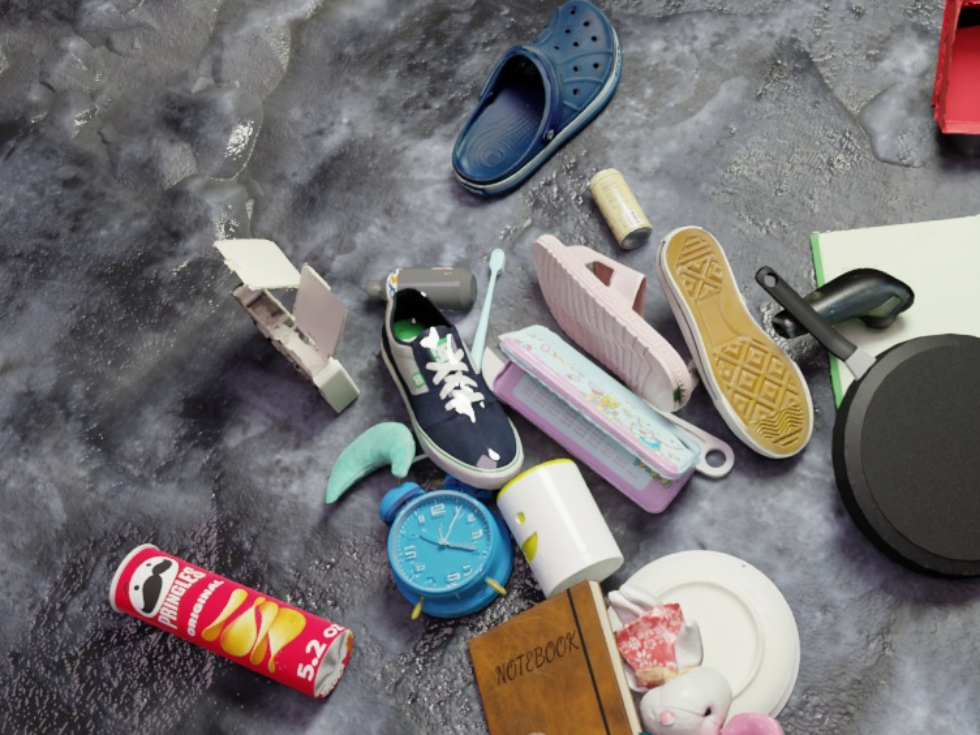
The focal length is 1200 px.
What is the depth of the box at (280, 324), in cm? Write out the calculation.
Edge pixels: (215, 242), (359, 394)
True span across the line of sight ≈ 20.1 cm
Span in pixels = √((359 − 215)² + (394 − 242)²) = 209 px
Distance = focal length × true span ÷ span in pixels = 1200 × 20.1 ÷ 209 = 115.4 cm
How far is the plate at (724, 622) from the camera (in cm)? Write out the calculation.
Edge pixels: (643, 566), (779, 715)
True span across the line of sight ≈ 18.2 cm
Span in pixels = √((779 − 643)² + (715 − 566)²) = 202 px
Distance = focal length × true span ÷ span in pixels = 1200 × 18.2 ÷ 202 = 108.1 cm
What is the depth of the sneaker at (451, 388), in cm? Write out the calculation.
Edge pixels: (386, 289), (503, 484)
True span across the line of sight ≈ 21.8 cm
Span in pixels = √((503 − 386)² + (484 − 289)²) = 227 px
Distance = focal length × true span ÷ span in pixels = 1200 × 21.8 ÷ 227 = 115.2 cm
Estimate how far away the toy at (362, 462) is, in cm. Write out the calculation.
Edge pixels: (328, 478), (416, 446)
True span across the line of sight ≈ 9.1 cm
Span in pixels = √((416 − 328)² + (478 − 446)²) = 94 px
Distance = focal length × true span ÷ span in pixels = 1200 × 9.1 ÷ 94 = 116.2 cm
